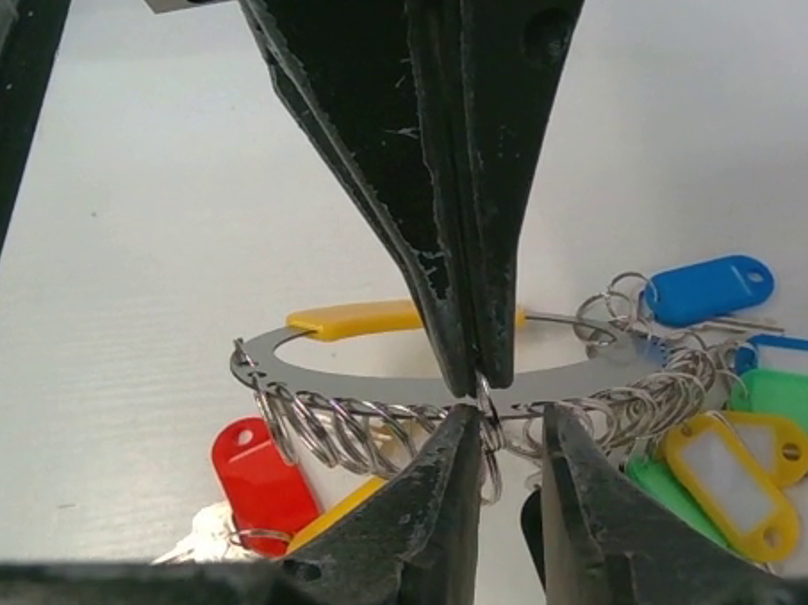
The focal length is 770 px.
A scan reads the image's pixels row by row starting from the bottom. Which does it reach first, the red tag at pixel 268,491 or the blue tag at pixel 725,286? the red tag
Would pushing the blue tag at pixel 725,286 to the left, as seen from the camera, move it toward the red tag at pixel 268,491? yes
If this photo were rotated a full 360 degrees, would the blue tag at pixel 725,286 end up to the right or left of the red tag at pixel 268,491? right
